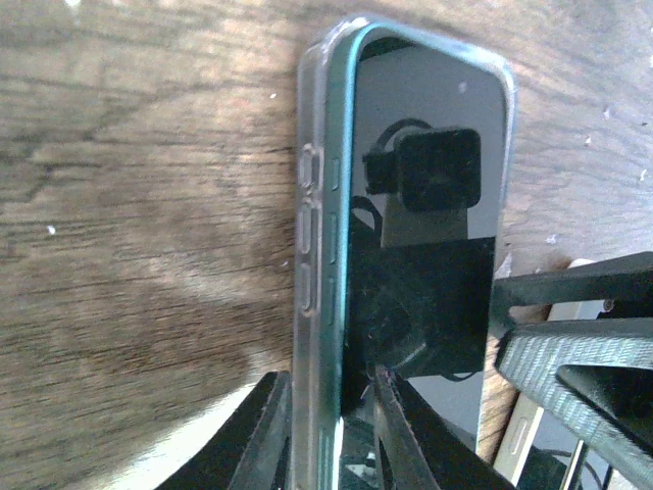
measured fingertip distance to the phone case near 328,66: 7 cm
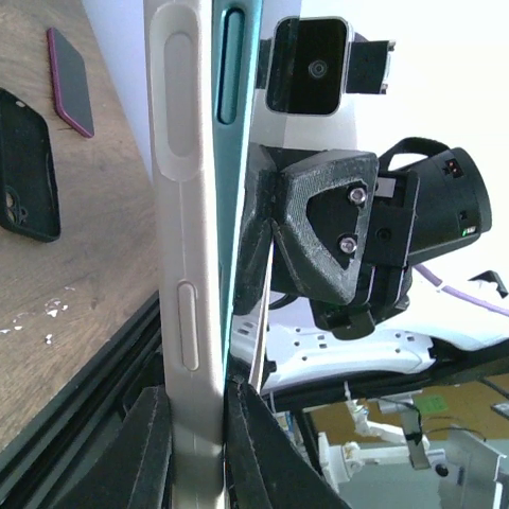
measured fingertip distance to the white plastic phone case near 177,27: 8 cm
